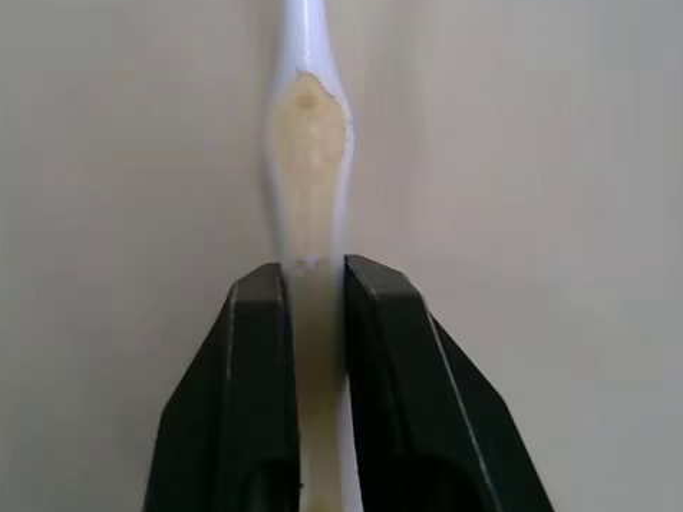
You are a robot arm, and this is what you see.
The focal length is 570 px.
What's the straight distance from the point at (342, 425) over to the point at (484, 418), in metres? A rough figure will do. 0.03 metres or so.
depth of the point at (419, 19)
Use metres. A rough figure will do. About 0.11 metres from the camera.
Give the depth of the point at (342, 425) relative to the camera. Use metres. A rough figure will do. I'd estimate 0.09 metres.
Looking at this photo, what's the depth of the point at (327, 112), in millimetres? The camera is 96 millimetres from the point at (327, 112).
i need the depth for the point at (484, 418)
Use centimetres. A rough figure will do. Its depth is about 6 centimetres.
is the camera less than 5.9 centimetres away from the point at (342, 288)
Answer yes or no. no
